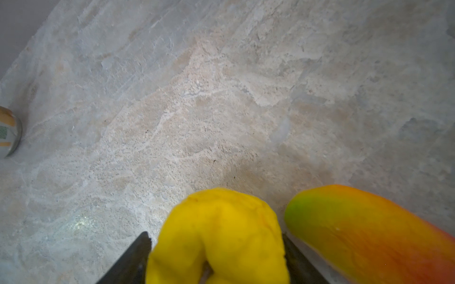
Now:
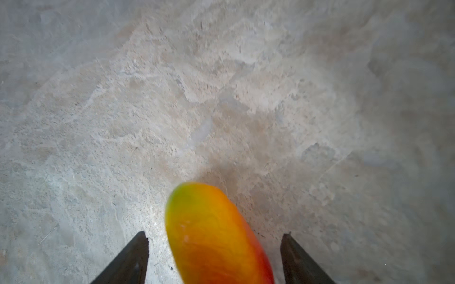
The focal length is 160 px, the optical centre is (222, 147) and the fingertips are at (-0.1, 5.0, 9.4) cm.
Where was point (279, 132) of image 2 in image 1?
[366, 116]
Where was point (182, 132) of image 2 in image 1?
[259, 137]
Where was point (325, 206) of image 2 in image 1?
[443, 180]
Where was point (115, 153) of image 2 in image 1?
[193, 170]
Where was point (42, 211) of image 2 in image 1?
[127, 240]
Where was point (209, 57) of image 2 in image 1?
[272, 62]
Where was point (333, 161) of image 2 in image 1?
[437, 132]
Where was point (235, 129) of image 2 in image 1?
[316, 122]
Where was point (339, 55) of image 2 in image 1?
[411, 30]
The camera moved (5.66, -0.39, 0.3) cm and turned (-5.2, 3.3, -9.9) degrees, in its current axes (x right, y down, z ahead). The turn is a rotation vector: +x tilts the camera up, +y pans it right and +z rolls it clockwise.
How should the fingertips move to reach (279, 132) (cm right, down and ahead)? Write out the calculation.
Match in image 1: (366, 116)
Lens distortion: small
Corrected for the turn = (366, 116) rotated by (5.2, -3.3, 9.9) degrees = (356, 126)
Parallax in x = 356 − 279 = 77 px
Pixels from centre = 356 − 222 = 134 px
Depth = (focal length × move right − pixels from centre × move ahead) ÷ parallax = (160 × 5.66 − 134 × 0.3) ÷ 77 = (905.6 − 40.2) ÷ 77 = 865.4 ÷ 77 = 11.2 cm
Right of the camera = (x − centre x) × depth ÷ focal length = (279 − 222) × 11.2 ÷ 160 = 4.0 cm
Down from the camera = (y − centre y) × depth ÷ focal length = (132 − 147) × 11.2 ÷ 160 = -1.1 cm
Offset = (right, down, depth) − fingertips = (4.0, -1.1, 11.2) − (-0.1, 5.0, 9.4) = (4.1, -6.1, 1.8) cm
Is that point where the fingertips would close? no
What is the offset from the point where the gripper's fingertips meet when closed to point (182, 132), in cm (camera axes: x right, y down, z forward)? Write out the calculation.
Match in image 1: (259, 137)
Lens distortion: small
Corrected for the turn = (259, 137) rotated by (5.2, -3.3, 9.9) degrees = (252, 128)
Parallax in x = 252 − 182 = 70 px
Pixels from centre = 252 − 222 = 30 px
Depth = (focal length × move right − pixels from centre × move ahead) ÷ parallax = (160 × 5.66 − 30 × 0.3) ÷ 70 = (905.6 − 9) ÷ 70 = 896.6 ÷ 70 = 12.8 cm
Right of the camera = (x − centre x) × depth ÷ focal length = (182 − 222) × 12.8 ÷ 160 = -3.2 cm
Down from the camera = (y − centre y) × depth ÷ focal length = (132 − 147) × 12.8 ÷ 160 = -1.2 cm
Offset = (right, down, depth) − fingertips = (-3.2, -1.2, 12.8) − (-0.1, 5.0, 9.4) = (-3.1, -6.2, 3.4) cm
Is that point where the fingertips would close? no
